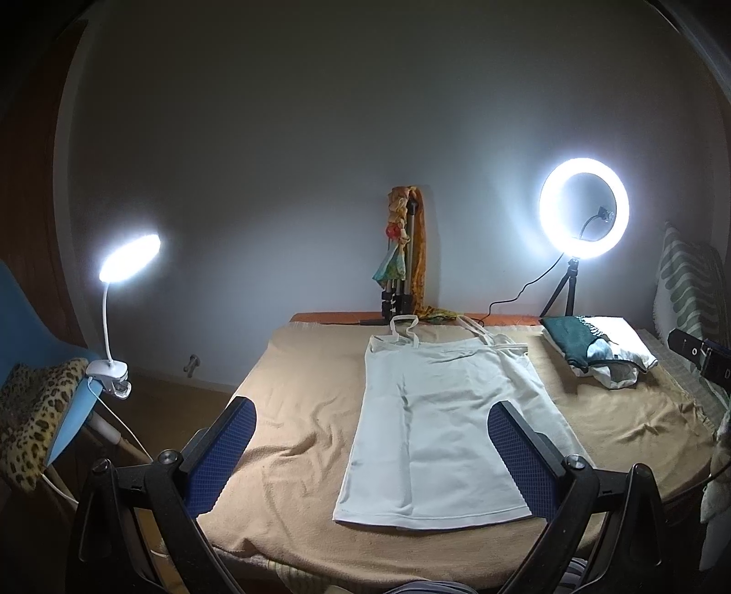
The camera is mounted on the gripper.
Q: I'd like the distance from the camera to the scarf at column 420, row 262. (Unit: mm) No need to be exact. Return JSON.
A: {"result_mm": 673}
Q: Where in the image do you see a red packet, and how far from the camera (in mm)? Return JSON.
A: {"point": null, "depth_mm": null}
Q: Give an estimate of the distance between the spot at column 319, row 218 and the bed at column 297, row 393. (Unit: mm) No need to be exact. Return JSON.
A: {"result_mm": 445}
